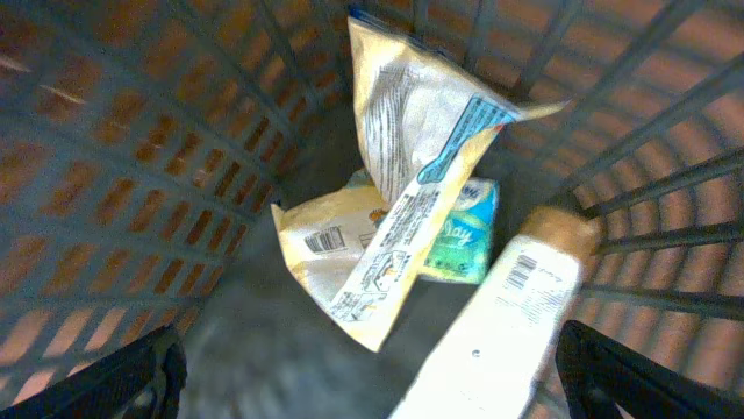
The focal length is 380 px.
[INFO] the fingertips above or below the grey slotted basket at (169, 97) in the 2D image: below
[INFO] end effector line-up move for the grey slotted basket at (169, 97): 9.4 cm left / 4.3 cm up
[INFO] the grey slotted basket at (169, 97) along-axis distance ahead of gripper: 10.8 cm
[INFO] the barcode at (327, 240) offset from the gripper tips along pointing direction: 15.0 cm
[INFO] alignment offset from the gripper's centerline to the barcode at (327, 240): 3.1 cm left / 5.8 cm down
